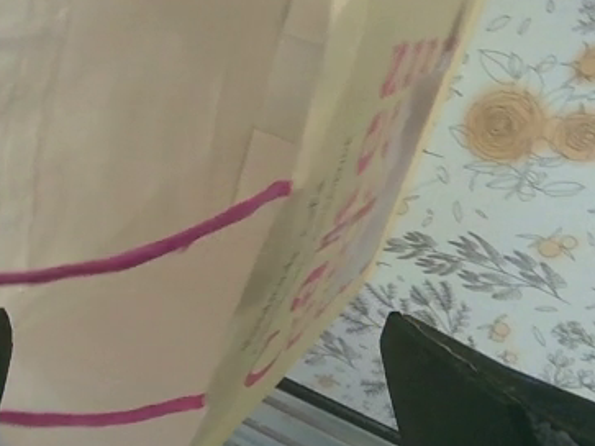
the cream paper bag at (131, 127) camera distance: 31.9 centimetres
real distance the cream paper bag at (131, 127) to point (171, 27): 5.3 centimetres
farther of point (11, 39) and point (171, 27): point (171, 27)
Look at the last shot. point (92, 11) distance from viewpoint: 25.7 centimetres
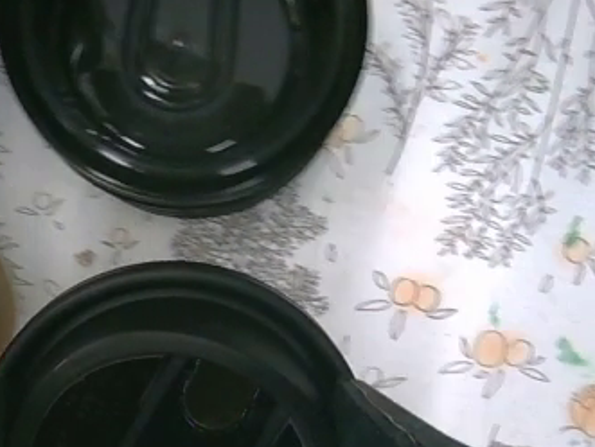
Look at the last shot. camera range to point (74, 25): 17.4 centimetres
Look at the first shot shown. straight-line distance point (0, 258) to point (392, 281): 27.0 centimetres
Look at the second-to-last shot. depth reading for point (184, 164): 38.3 centimetres
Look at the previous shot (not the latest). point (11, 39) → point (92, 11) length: 4.7 centimetres
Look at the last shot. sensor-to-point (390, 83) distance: 24.2 centimetres
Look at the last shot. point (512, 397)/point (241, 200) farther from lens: point (512, 397)
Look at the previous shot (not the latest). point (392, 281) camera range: 44.6 centimetres
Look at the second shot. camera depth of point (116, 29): 18.0 centimetres
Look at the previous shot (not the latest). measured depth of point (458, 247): 42.4 centimetres
